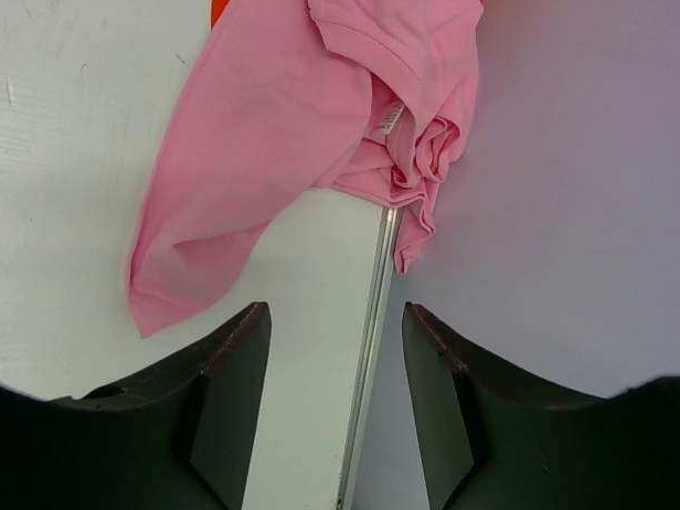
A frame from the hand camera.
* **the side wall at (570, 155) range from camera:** 12.5 in
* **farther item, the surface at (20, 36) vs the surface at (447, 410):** The surface at (20, 36)
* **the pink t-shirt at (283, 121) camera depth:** 10.7 in
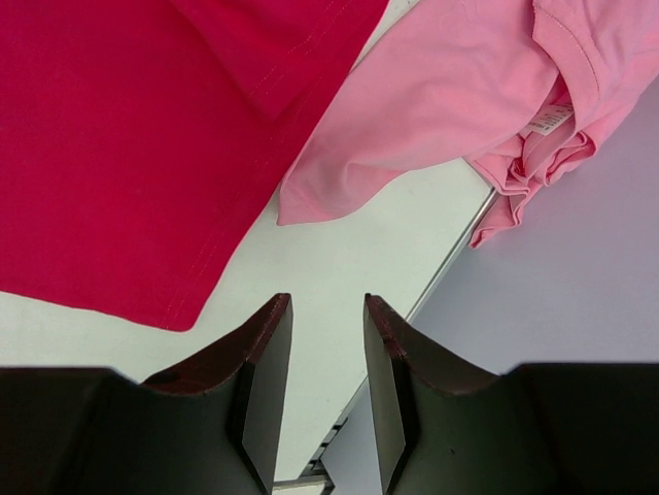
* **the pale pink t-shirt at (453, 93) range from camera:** 10.8 in
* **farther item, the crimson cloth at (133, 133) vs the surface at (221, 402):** The crimson cloth at (133, 133)
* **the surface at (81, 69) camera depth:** 7.8 in
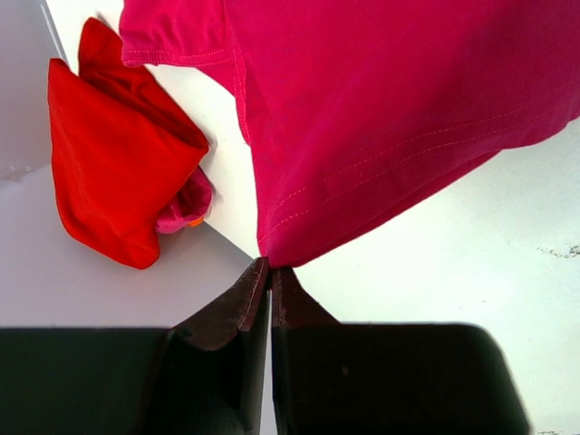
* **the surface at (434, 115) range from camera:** 5.7 in
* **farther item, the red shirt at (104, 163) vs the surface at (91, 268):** The surface at (91, 268)
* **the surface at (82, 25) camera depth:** 15.5 in
